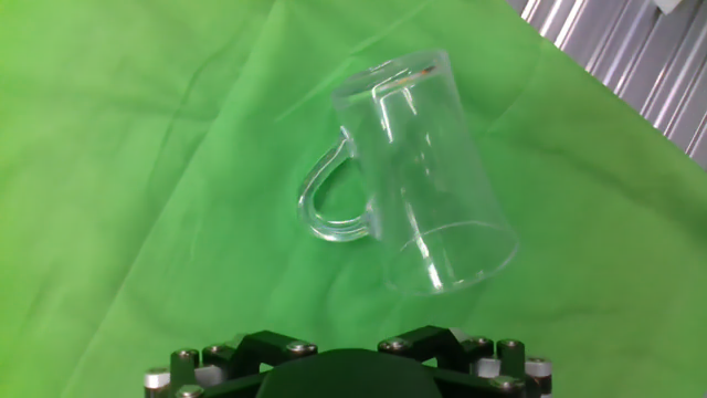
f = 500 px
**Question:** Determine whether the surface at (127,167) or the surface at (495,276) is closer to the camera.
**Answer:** That's the surface at (127,167).

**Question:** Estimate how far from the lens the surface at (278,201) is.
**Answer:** Close to 321 mm.

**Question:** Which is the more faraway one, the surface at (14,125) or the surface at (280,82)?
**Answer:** The surface at (280,82), by depth.

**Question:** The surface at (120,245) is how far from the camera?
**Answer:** That's 288 mm.

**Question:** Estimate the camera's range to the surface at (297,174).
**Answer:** I'd estimate 322 mm.

